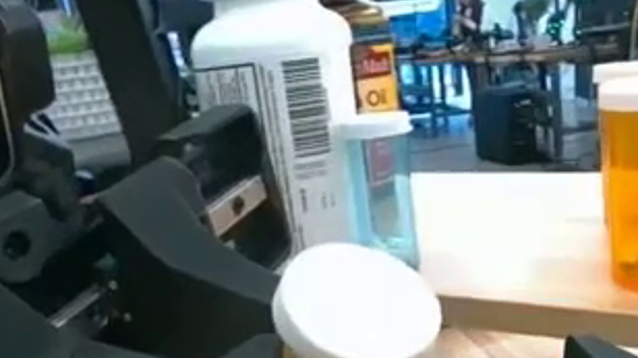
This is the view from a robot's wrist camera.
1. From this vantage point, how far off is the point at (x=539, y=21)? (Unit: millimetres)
5175 millimetres.
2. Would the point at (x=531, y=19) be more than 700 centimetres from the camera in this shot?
No.
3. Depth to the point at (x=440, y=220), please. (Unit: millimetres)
329 millimetres.
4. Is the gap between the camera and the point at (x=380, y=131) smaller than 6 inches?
No.
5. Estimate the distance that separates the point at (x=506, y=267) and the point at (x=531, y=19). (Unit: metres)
5.342 metres.
